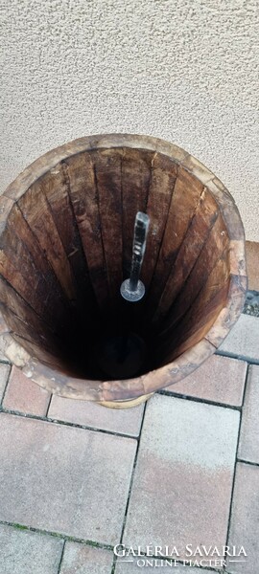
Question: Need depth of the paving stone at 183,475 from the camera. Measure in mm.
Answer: The depth is 1309 mm.

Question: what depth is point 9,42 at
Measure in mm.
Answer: Maybe 1115 mm.

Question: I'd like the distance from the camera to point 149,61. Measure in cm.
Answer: Maybe 111.2 cm.

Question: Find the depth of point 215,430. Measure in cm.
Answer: It's 133.3 cm away.

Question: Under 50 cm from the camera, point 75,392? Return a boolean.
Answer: false

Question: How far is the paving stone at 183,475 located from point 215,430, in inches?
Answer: Roughly 3.7 in in a straight line.

